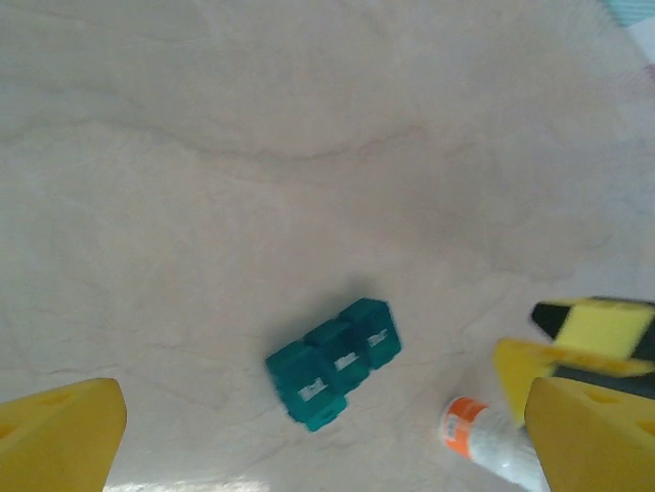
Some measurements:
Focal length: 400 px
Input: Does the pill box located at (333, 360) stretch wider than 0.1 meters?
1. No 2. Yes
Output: 1
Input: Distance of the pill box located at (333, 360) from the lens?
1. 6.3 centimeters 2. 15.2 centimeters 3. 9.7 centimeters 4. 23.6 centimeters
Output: 4
